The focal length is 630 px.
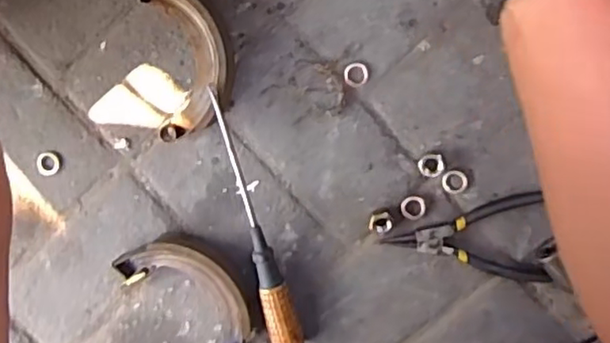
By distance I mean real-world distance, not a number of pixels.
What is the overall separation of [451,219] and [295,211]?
0.138m

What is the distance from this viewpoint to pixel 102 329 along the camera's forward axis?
0.614 meters

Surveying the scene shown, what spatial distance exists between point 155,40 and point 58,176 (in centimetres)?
16.1

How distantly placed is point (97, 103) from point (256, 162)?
159 mm

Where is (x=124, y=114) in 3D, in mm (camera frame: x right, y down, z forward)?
(-168, -53, 574)

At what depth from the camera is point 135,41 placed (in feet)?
1.837

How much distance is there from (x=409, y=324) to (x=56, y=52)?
0.409 m

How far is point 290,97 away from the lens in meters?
0.554

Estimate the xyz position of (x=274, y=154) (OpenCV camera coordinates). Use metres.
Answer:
(-0.029, -0.017, 0.572)

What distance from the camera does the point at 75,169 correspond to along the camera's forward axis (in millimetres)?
588

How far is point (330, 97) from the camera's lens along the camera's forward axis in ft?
1.810

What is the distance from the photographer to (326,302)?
0.594 m

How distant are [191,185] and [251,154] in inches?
2.52

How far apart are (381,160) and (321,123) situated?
0.062 metres

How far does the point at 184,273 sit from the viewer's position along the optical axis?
591mm

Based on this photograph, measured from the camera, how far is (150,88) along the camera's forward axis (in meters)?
0.568

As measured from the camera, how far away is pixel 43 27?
0.564 metres

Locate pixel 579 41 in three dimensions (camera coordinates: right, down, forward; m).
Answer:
(0.112, -0.054, 0.259)
